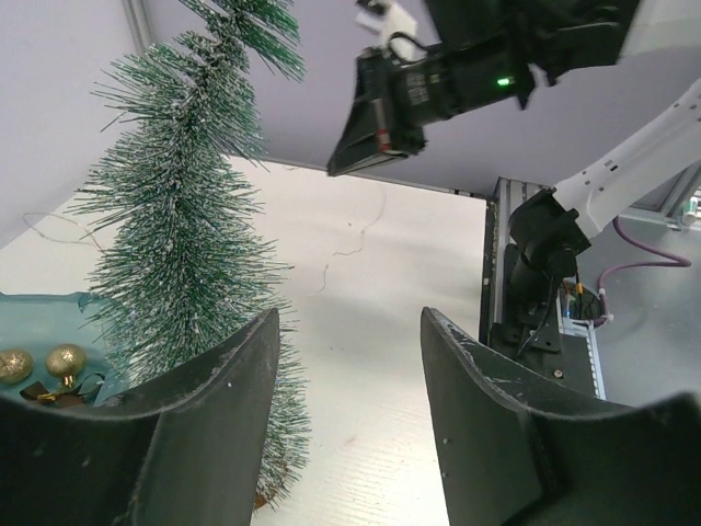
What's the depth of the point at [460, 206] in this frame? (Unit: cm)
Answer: 76.2 cm
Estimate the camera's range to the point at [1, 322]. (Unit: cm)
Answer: 46.5 cm
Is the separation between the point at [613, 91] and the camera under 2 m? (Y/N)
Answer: Y
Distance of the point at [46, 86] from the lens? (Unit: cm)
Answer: 67.0 cm
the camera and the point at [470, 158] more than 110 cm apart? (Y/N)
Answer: N
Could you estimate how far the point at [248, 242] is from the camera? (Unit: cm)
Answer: 26.0 cm
